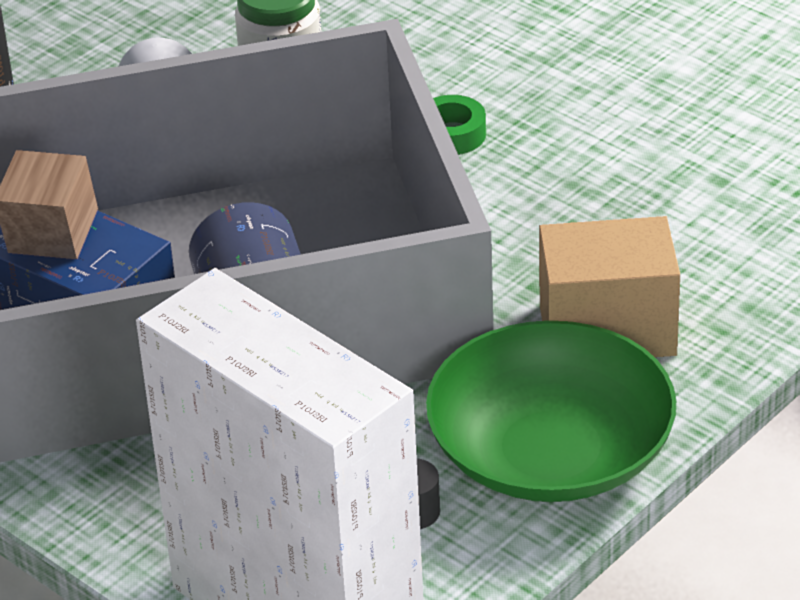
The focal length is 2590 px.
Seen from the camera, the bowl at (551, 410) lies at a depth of 1.75 m.
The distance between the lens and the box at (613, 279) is 1.74 m.
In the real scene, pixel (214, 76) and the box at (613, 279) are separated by 0.35 m, point to point.
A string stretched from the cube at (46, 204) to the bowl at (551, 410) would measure 0.37 m.
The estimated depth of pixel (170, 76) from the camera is 1.88 m.
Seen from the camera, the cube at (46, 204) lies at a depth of 1.76 m.
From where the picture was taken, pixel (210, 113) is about 1.91 m away.
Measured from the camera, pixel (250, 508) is 1.51 m away.
